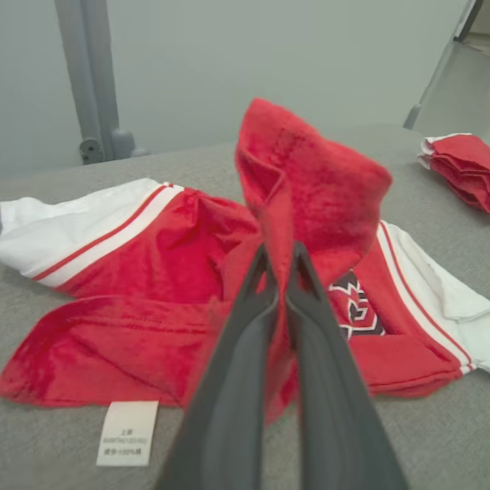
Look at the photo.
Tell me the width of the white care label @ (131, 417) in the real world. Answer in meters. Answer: 0.024
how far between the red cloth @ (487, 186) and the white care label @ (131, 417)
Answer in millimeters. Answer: 414
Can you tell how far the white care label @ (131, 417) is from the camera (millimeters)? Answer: 168
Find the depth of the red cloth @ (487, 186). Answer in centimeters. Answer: 38.0
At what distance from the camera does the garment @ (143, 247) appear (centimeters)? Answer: 21.8
